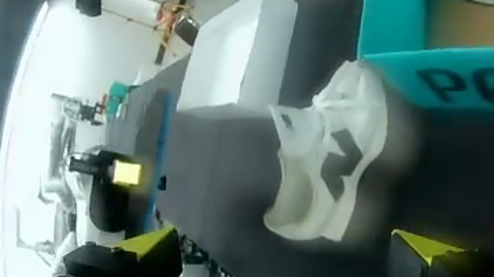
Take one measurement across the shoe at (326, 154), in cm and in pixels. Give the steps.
Physical size ≈ 24.5 cm
Endpoints: (321, 237), (331, 78)
Size in pixels = √((331 - 321)² + (237 - 78)²) = 159 px
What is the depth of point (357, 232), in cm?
41.1
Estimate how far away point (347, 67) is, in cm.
42.7
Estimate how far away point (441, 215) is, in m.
0.322
